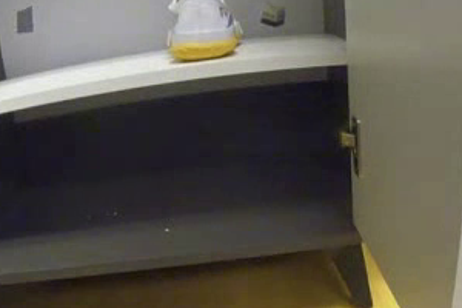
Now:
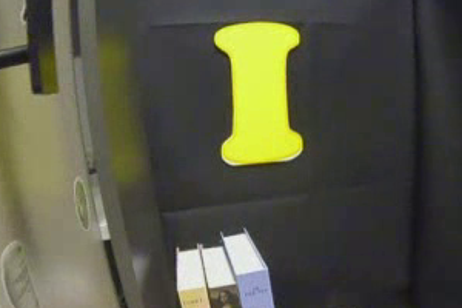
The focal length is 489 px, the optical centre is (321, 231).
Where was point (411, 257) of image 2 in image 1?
out of view
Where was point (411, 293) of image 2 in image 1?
out of view
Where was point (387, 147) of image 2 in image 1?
out of view
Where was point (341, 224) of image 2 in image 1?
out of view
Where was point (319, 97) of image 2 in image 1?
out of view
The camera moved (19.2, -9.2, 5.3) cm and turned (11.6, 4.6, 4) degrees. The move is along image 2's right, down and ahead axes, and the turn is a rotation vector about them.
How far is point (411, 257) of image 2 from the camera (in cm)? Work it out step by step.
Match in image 1: out of view, so can't triangulate
Depth by eye ≈ 105.5 cm
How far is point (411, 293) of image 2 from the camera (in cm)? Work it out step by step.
Match in image 1: out of view, so can't triangulate
Depth by eye ≈ 108.7 cm
